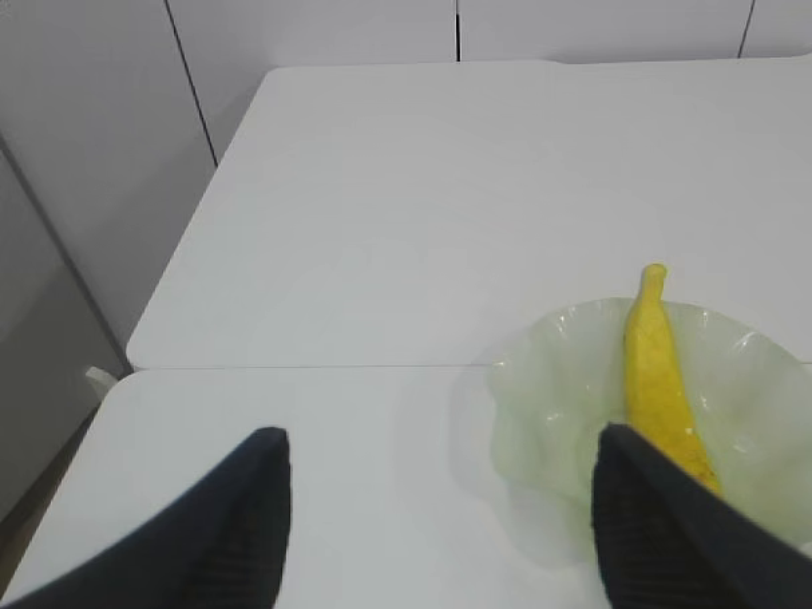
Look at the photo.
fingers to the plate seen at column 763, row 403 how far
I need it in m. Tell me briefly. 0.393 metres in a straight line.
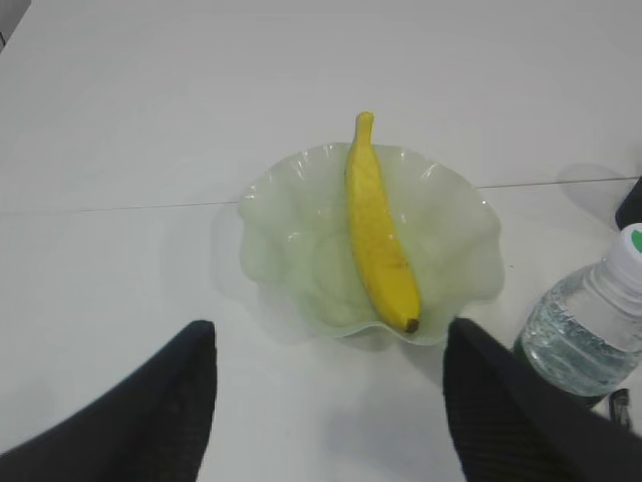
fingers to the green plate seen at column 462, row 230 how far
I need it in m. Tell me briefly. 0.334 metres in a straight line.
